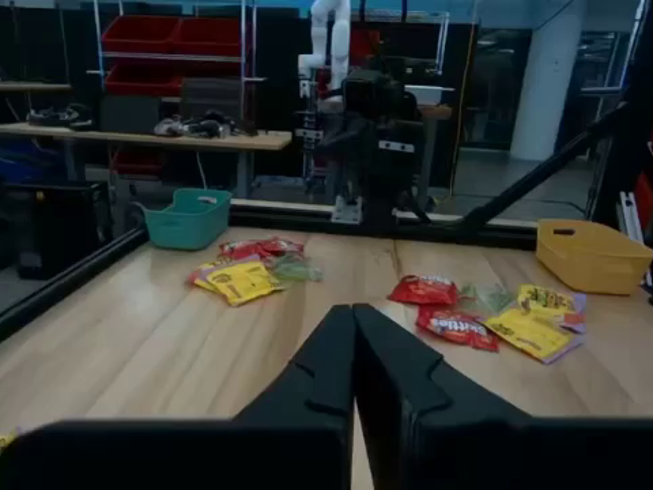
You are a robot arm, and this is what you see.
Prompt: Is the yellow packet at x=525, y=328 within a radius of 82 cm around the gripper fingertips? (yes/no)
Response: Yes.

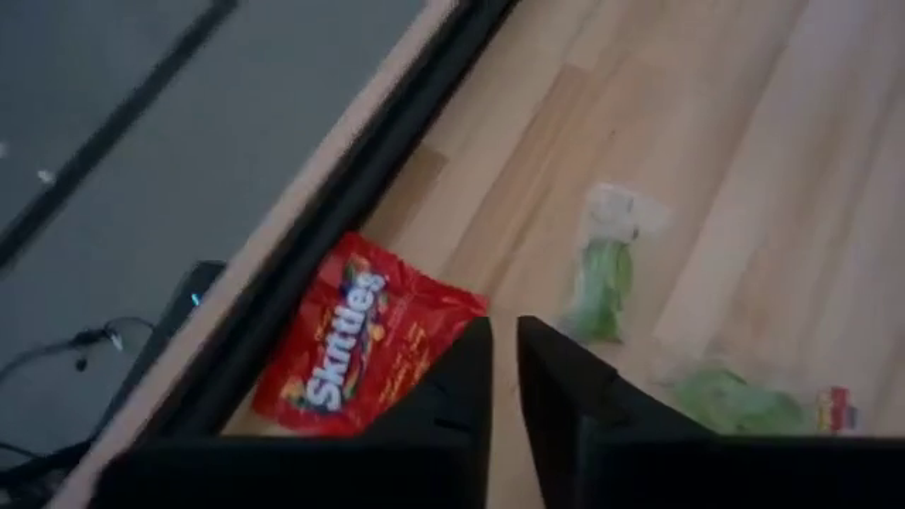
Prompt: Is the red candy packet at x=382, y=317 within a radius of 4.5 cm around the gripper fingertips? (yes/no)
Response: No.

